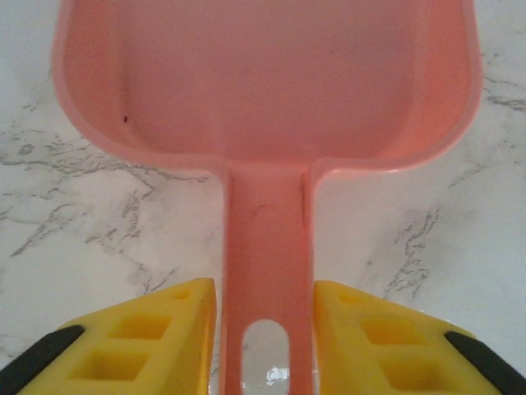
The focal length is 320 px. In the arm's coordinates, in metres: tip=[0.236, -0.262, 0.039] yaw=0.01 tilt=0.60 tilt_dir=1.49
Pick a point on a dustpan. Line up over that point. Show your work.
Dustpan: pixel (263, 82)
Where the gripper would land: (263, 289)
Offset right in the image ~ 0.000 m
Offset up in the image ~ 0.079 m
Image right, in the arm's axes = (cos(yaw), sin(yaw)) = (cos(0.01), sin(0.01)) = (1.000, 0.010)
Image up, in the arm's axes = (-sin(yaw), cos(yaw)) = (-0.010, 1.000)
Move = offset right * image right + offset up * image up = 0.000 * (1.000, 0.010) + 0.079 * (-0.010, 1.000) = (-0.001, 0.079) m
Target = tip + move = (0.236, -0.262) + (-0.001, 0.079) = (0.235, -0.183) m
Distance to move = sqrt((-0.001)**2 + 0.079**2) = 0.079 m
Lined up already (within 0.02 m)? 0.079 >= 0.02, so no
